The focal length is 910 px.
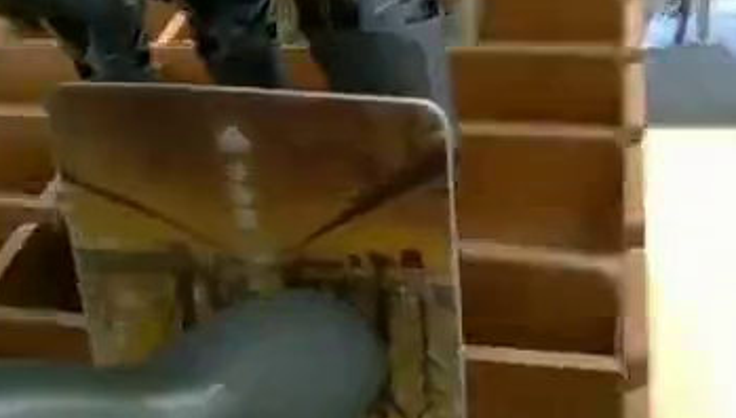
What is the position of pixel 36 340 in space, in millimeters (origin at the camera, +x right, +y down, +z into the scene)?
(-47, 19, 131)

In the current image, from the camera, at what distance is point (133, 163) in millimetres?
115

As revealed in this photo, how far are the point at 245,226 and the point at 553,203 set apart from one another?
0.199ft

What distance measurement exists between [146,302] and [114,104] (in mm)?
27

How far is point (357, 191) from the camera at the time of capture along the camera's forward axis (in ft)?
0.367

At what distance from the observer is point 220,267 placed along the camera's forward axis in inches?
4.63

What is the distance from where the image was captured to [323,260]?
11.4 centimetres

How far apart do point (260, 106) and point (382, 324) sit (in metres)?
0.031

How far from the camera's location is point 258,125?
11.0 centimetres

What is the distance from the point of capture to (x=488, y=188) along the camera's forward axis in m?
0.155

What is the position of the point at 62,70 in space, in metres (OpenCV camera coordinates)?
(-0.065, -0.029, 0.190)

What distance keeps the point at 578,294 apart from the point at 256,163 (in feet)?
0.165

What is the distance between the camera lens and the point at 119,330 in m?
0.124

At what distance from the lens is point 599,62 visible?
16.6 centimetres

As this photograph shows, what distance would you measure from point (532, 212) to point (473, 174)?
1.2 centimetres

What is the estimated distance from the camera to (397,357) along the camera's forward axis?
116mm

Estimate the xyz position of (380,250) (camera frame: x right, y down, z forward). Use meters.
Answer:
(0.001, 0.005, 0.113)
